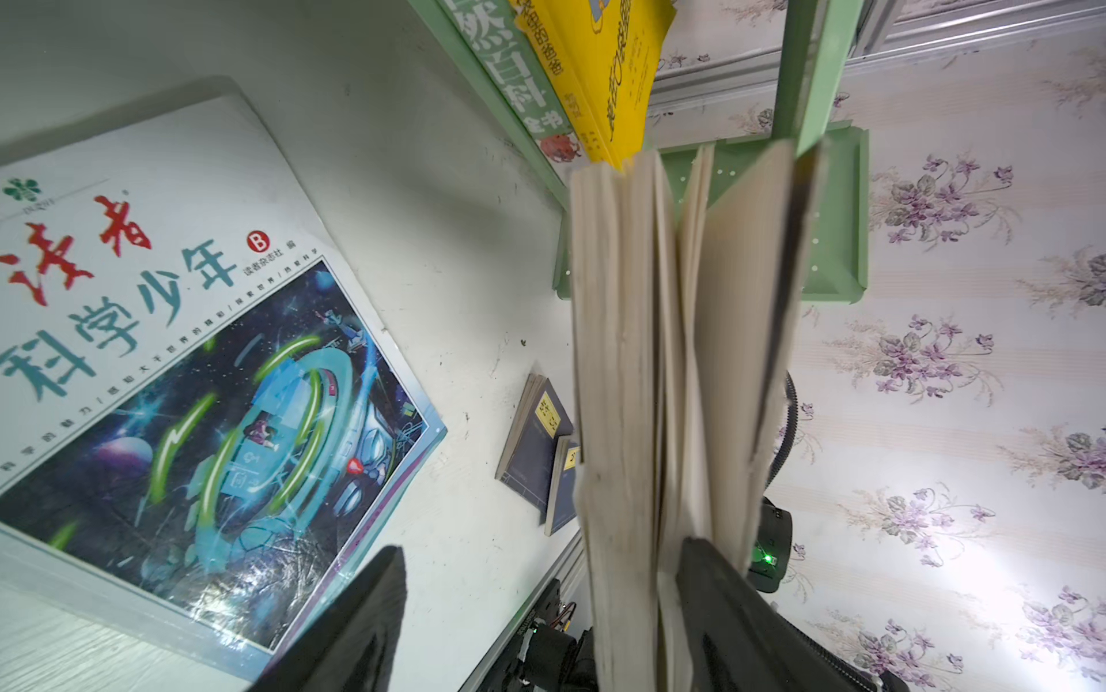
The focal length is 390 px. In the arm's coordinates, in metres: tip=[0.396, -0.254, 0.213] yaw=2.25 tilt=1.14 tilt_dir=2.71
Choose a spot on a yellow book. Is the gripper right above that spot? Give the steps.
Yellow book: at (597, 41)
Spot straight below the gripper: (166, 447)
Error right in the image ≈ 0.118 m
Error up in the image ≈ 0.191 m
Image right, in the arm's axes = (cos(yaw), sin(yaw)) = (cos(2.25), sin(2.25)) = (-0.628, 0.778)
Image up, in the arm's axes = (-sin(yaw), cos(yaw)) = (-0.778, -0.628)
Move = error right * image right + error up * image up = 0.118 * (-0.628, 0.778) + 0.191 * (-0.778, -0.628) = (-0.223, -0.028) m
Goal = tip + move = (0.396, -0.254) + (-0.223, -0.028) = (0.173, -0.282) m
Distance to move = sqrt((-0.223)^2 + (-0.028)^2) = 0.225 m
Lined up (within 0.02 m)? 0.225 >= 0.02, so no
